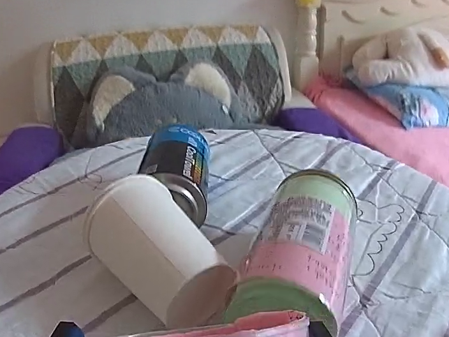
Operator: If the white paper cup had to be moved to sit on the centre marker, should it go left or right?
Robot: right
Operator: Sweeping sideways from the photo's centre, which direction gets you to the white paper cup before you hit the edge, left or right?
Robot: left
